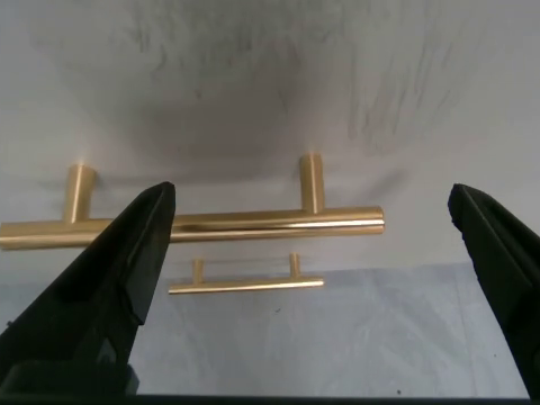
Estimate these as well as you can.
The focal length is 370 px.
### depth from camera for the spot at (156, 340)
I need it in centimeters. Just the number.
53.6

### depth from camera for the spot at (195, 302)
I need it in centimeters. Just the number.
54.7

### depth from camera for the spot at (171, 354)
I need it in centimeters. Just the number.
53.0

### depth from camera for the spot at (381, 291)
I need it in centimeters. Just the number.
54.3

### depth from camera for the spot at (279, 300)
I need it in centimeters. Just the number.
54.6

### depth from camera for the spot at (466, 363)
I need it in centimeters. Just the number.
50.8

